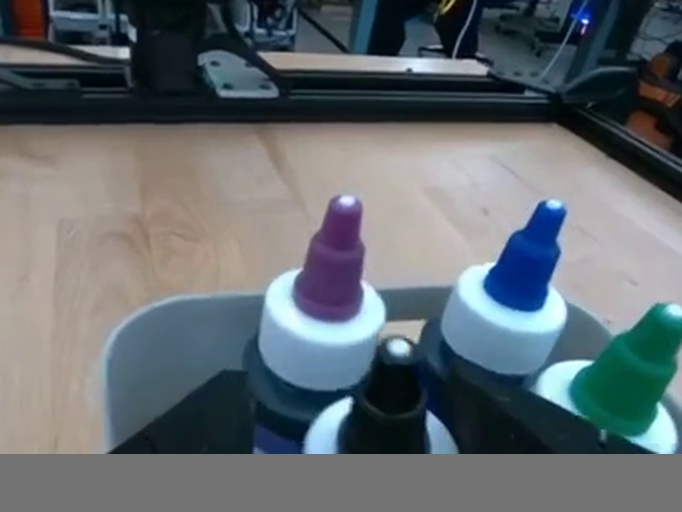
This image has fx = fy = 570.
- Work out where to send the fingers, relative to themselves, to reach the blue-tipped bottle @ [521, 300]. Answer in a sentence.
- 4.1 centimeters to the right, 0.6 centimeters up and 2.6 centimeters forward to get there.
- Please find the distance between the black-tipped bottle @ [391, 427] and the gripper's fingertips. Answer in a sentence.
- It's 2.6 centimeters.
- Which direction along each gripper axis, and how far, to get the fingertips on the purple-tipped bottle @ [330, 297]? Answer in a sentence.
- Travel 0.4 centimeters to the left, 1.2 centimeters up and 1.3 centimeters forward.
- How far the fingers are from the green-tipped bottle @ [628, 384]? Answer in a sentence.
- I'd put it at 5.0 centimeters.
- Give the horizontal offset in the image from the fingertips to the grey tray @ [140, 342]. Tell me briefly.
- For the grey tray @ [140, 342]: 4.9 centimeters to the left.
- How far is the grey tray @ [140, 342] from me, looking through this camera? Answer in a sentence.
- It's 14.1 centimeters away.
